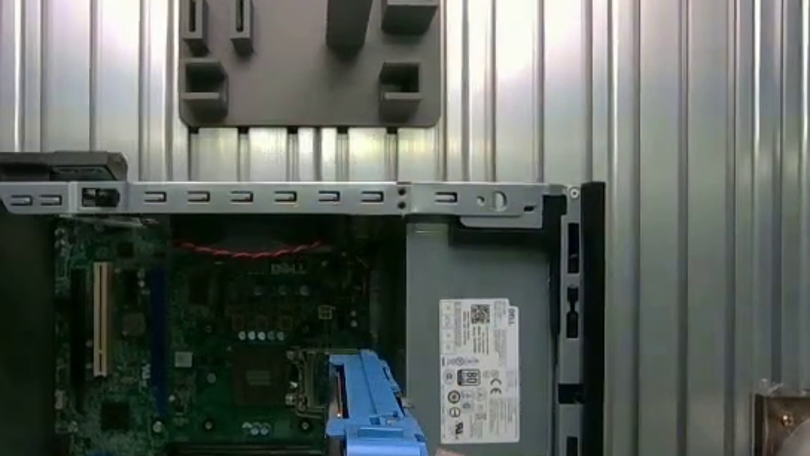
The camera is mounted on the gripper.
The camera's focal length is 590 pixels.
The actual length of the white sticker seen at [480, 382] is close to 8 centimetres.
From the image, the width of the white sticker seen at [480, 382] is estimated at 4 centimetres.
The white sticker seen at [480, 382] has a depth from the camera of 31 centimetres.
